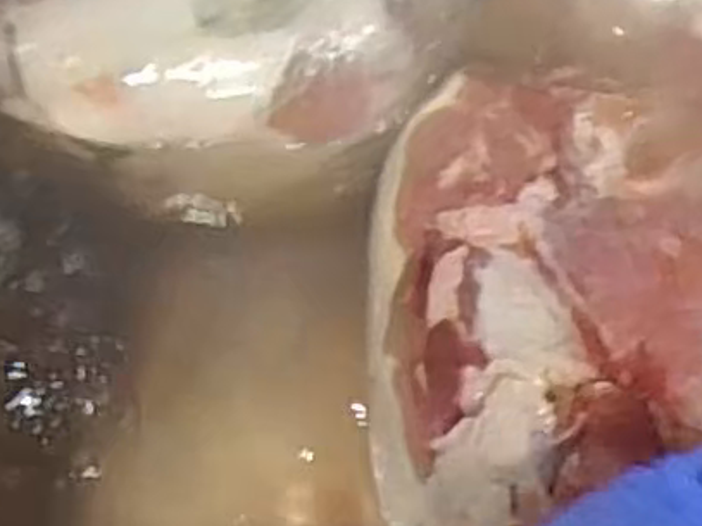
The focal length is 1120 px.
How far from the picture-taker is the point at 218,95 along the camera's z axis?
671 mm

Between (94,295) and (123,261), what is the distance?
29 millimetres

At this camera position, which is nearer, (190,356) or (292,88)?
(292,88)

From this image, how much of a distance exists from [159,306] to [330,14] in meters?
0.22

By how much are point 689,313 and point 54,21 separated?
1.377 ft

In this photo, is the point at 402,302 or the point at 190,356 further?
the point at 190,356

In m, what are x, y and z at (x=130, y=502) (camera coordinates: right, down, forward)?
(-0.135, 0.147, 0.695)

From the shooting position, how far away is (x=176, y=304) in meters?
0.73

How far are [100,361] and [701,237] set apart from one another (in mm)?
376

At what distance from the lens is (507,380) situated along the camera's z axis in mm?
596

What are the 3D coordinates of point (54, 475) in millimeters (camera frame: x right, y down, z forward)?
(-182, 131, 701)

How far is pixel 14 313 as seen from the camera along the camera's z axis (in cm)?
70.0

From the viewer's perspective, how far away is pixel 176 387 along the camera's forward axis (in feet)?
2.37

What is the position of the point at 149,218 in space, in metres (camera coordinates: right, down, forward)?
(-0.127, -0.028, 0.716)

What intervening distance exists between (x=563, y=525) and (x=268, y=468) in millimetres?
280

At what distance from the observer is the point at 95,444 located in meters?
0.70

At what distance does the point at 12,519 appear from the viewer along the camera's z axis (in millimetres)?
704

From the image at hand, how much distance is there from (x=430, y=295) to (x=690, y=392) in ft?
0.52

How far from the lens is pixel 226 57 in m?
0.66

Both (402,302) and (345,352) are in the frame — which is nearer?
(402,302)

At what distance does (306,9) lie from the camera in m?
0.66

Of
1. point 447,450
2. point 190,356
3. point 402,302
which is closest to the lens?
point 447,450

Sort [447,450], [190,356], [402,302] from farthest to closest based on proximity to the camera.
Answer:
[190,356], [402,302], [447,450]
